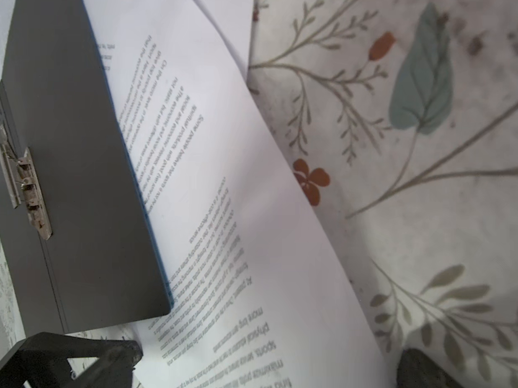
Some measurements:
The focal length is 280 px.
- Along the approach direction, how far must the gripper still advance to reach the sheet at 261,354 in cm? No need to be exact.
- About 3 cm
